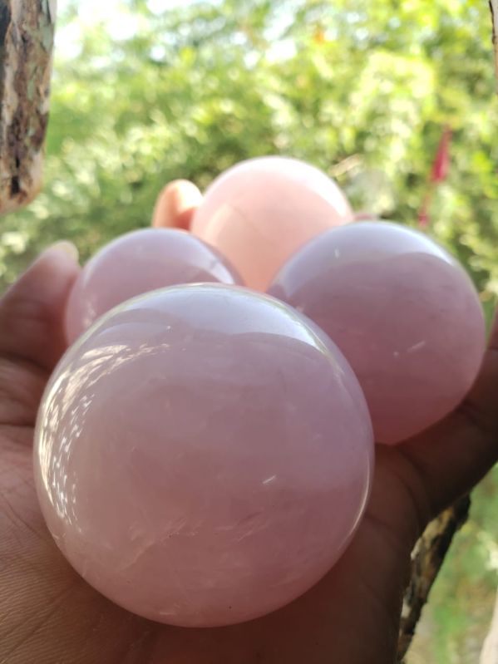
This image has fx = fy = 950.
**What depth would a depth sensor at the camera report for the rose quartz sphere @ 204,454 (mm)? Digits only.**
164

**Let me know whether the rose quartz sphere @ 204,454 exceeds 30 millimeters in width. Yes or no?**
yes

